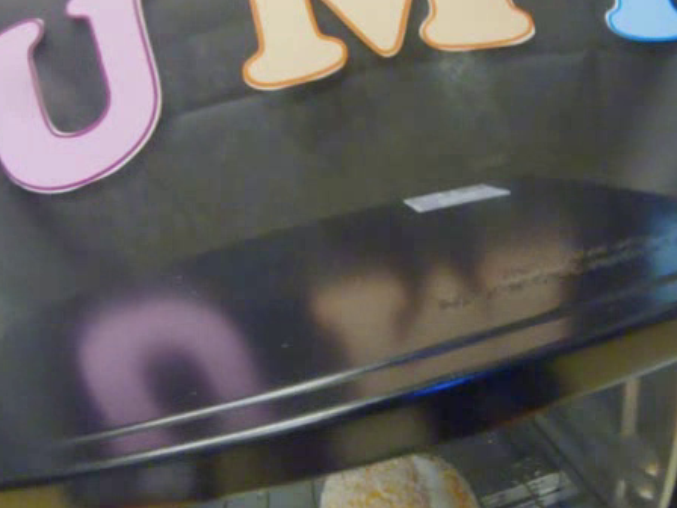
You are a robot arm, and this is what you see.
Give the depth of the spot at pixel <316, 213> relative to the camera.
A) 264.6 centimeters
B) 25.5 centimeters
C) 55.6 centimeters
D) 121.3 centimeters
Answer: C
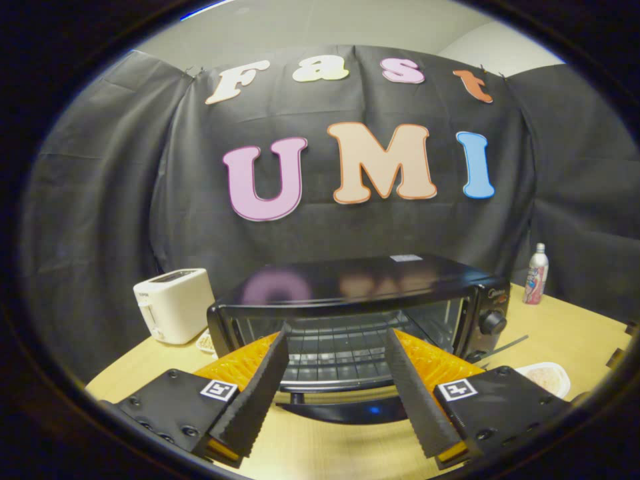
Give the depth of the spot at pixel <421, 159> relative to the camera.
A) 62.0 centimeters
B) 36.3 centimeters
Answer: A
